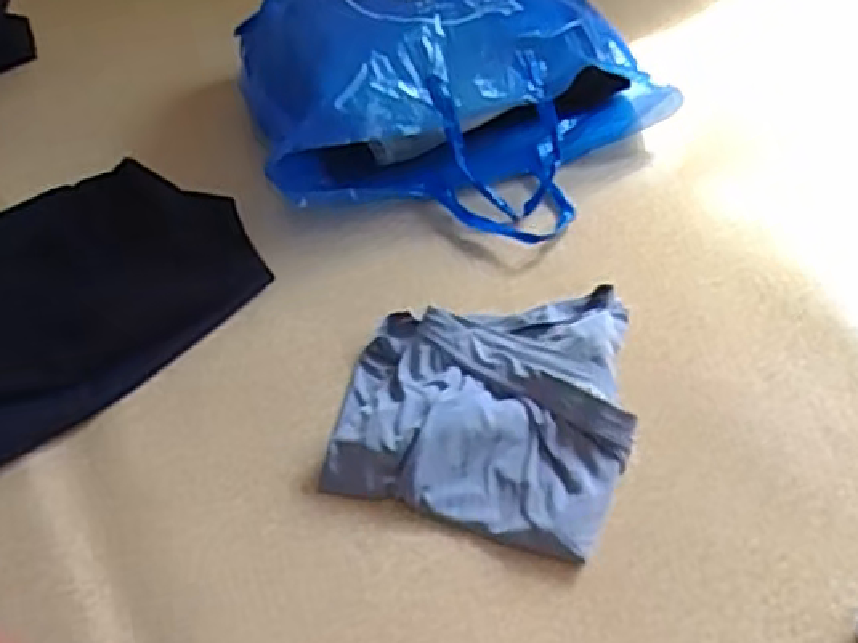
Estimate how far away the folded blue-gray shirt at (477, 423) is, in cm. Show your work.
Opposite edges: (330, 433), (636, 431)
Real size ≈ 24.3 cm
Size in the image = √((636 − 330)² + (433 − 431)²) = 306 px
Focal length ≈ 930 px
Depth = focal length × real size / size in the image = 930 × 24.3 / 306 = 73.9 cm
